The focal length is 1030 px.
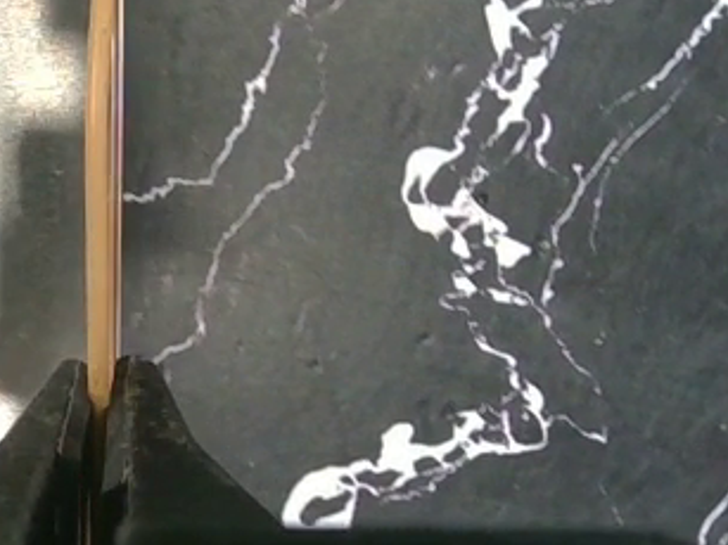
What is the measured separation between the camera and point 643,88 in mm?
200

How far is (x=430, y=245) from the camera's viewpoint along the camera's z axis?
0.200 meters

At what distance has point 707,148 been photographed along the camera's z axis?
0.209 m

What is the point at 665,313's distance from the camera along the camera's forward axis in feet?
0.723

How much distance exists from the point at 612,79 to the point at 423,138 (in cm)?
3.6

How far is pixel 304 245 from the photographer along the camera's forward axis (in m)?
0.192

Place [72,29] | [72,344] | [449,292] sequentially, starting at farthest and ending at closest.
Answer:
1. [449,292]
2. [72,344]
3. [72,29]

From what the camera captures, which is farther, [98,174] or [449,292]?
[449,292]

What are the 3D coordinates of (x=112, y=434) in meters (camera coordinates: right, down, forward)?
(-0.027, 0.018, 0.108)

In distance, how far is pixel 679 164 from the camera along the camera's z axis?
209mm

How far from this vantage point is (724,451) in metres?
0.238

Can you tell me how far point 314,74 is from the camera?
0.595 ft

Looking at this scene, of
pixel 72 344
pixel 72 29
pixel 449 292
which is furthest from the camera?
pixel 449 292

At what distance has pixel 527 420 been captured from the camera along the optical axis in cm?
22.1

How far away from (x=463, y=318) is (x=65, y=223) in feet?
0.261

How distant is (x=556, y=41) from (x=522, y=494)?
95mm

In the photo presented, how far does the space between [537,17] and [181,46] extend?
63 millimetres

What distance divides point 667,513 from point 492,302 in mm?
69

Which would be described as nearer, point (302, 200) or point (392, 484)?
point (302, 200)

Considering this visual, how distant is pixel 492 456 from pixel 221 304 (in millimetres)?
68

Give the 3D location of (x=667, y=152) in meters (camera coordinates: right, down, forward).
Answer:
(0.055, -0.022, 0.207)

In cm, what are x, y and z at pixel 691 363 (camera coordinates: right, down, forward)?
(6.5, 1.9, 22.7)

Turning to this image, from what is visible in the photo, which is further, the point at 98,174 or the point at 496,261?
the point at 496,261
